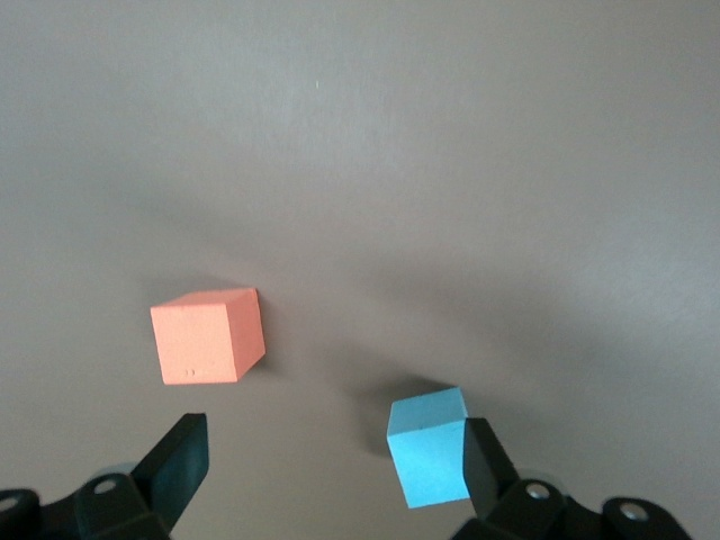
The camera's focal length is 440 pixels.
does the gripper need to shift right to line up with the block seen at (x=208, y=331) No.
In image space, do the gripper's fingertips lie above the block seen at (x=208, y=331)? No.
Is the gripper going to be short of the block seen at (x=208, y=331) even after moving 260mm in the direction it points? No.
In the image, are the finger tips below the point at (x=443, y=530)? No.
